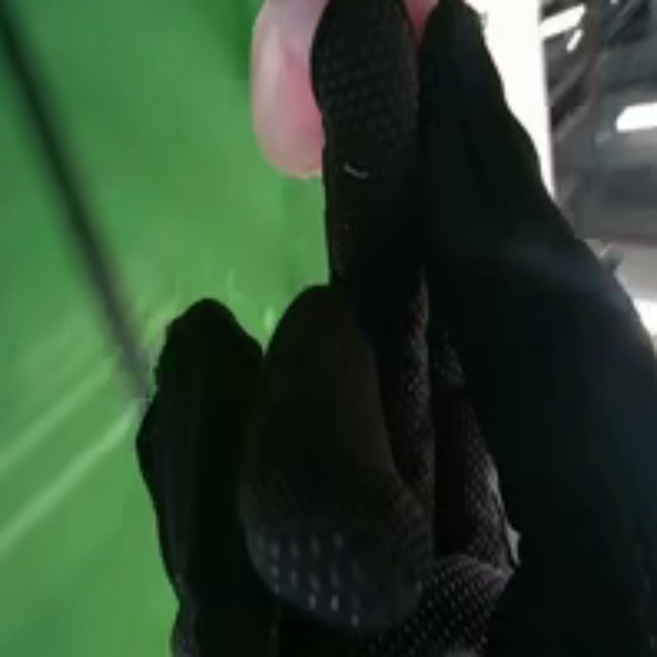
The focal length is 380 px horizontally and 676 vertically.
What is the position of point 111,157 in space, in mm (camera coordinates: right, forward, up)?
(-532, 933, 235)

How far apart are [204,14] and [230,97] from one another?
5.34 inches

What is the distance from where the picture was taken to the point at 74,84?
34.45 inches

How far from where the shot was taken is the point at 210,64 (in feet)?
3.460

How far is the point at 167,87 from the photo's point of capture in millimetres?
989

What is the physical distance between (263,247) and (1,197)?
2.078 feet

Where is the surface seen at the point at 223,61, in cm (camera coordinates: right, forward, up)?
(-29.6, 108.0, 42.7)

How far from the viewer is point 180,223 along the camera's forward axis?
41.00 inches

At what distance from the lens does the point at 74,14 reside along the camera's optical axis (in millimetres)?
856

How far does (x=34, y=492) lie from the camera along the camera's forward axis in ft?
3.052

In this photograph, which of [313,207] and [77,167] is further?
[313,207]

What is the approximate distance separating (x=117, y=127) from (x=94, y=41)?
11.2 centimetres

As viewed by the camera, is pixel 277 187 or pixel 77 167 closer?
pixel 77 167

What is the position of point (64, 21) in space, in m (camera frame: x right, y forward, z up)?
(-0.583, 0.847, 0.382)

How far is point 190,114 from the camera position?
3.389ft

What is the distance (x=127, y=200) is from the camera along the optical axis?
3.154 ft

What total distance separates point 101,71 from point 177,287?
0.335 metres

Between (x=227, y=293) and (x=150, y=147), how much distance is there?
0.979 feet

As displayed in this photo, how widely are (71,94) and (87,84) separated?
1.45 inches

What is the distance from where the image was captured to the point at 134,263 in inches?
38.65
